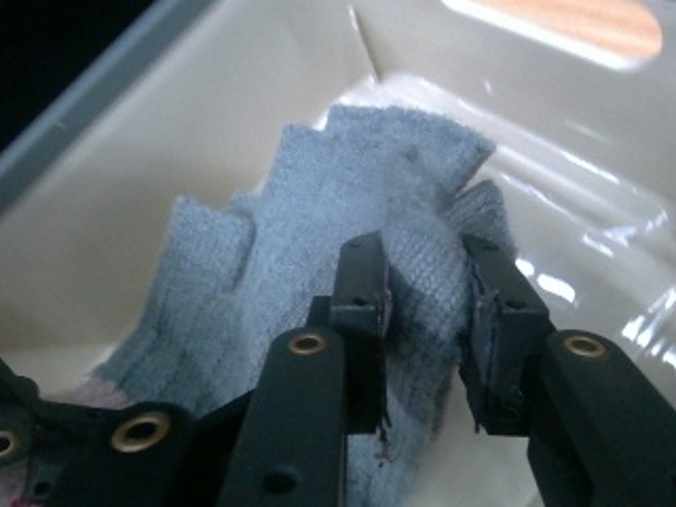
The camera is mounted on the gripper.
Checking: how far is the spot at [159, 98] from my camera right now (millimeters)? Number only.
174
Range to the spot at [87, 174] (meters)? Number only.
0.173
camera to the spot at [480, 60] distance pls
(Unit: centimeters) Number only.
17.7
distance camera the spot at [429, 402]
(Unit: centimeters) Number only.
9.0
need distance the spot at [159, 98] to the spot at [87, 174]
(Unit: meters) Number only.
0.038
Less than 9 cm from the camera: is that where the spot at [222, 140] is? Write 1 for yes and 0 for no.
0
